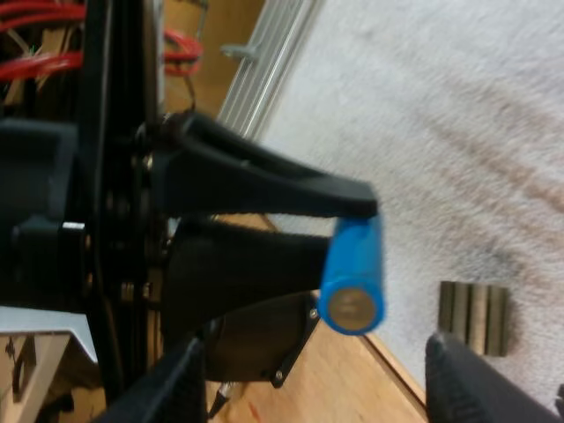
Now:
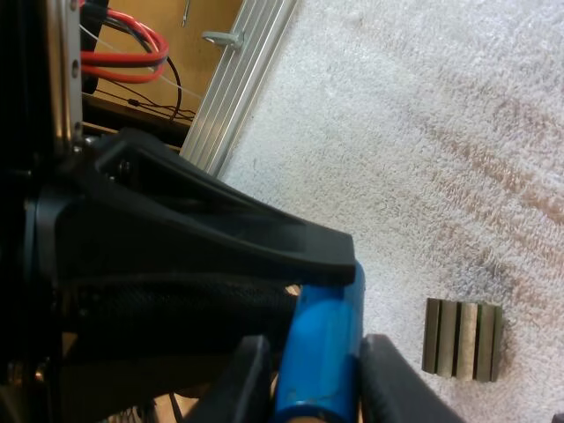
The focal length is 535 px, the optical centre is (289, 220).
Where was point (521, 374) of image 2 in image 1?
[529, 351]
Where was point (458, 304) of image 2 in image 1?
[469, 286]
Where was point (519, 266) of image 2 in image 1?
[525, 252]
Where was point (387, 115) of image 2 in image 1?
[397, 118]
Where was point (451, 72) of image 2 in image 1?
[456, 79]
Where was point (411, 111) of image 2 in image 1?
[420, 114]
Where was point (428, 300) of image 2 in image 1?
[441, 283]
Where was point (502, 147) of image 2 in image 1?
[506, 145]
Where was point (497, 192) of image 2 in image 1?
[502, 185]
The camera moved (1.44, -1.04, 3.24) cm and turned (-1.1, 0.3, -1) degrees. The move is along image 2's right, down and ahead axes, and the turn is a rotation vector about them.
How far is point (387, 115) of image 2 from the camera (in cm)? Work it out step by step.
Same point in image 1: (397, 118)
Lens distortion: small
With the camera's turn undone = (397, 118) rotated by (1.1, -0.3, 1) degrees = (396, 109)
Parallax in x = 396 − 387 = 9 px, too small to triangulate
Depth by eye ≈ 39.6 cm
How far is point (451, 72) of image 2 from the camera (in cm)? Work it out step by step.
Same point in image 1: (456, 79)
Lens distortion: small
With the camera's turn undone = (456, 79) rotated by (1.1, -0.3, 1) degrees = (456, 71)
Parallax in x = 456 − 451 = 5 px, too small to triangulate
Depth by eye ≈ 35.6 cm
